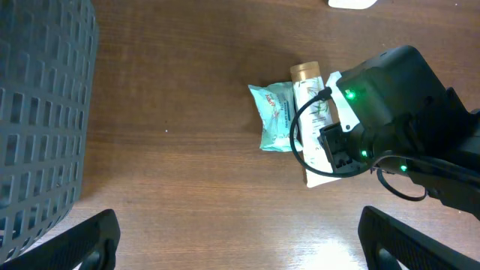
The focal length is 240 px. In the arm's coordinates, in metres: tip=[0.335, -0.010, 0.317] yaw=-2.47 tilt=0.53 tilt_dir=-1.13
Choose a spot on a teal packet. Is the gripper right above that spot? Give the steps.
Teal packet: pixel (274, 97)
Going straight down, the gripper lands at: (214, 165)
Error right in the picture ≈ 0.094 m
Error up in the picture ≈ 0.115 m
Picture right, in the arm's axes = (cos(yaw), sin(yaw)) = (cos(-2.47), sin(-2.47)) = (-0.783, -0.622)
Picture up, in the arm's axes = (-sin(yaw), cos(yaw)) = (0.622, -0.783)
Move = error right * picture right + error up * picture up = 0.094 * (-0.783, -0.622) + 0.115 * (0.622, -0.783) = (-0.002, -0.149) m
Target = tip + move = (0.335, -0.010) + (-0.002, -0.149) = (0.333, -0.159) m
Length of the move = sqrt((-0.002)^2 + (-0.149)^2) = 0.149 m
Lined up (within 0.02 m)? 0.149 >= 0.02, so no
